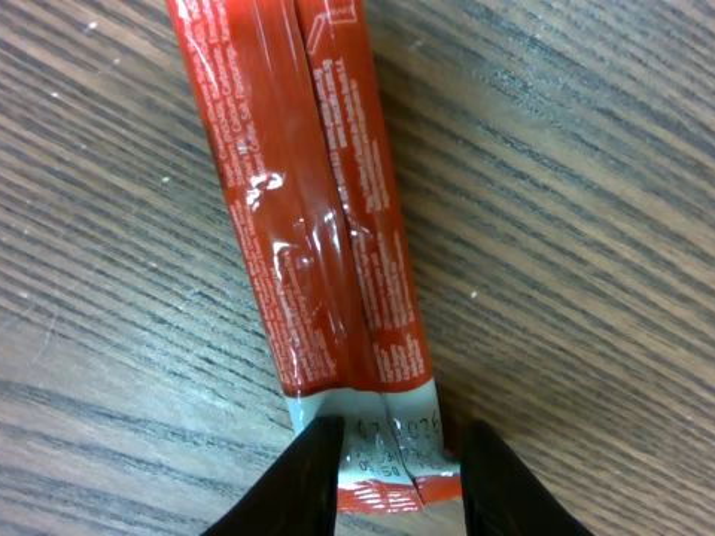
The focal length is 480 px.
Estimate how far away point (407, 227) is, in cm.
8.8
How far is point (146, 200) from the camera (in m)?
0.087
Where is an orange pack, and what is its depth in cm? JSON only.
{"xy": [307, 176], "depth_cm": 8.0}
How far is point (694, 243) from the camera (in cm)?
8.9
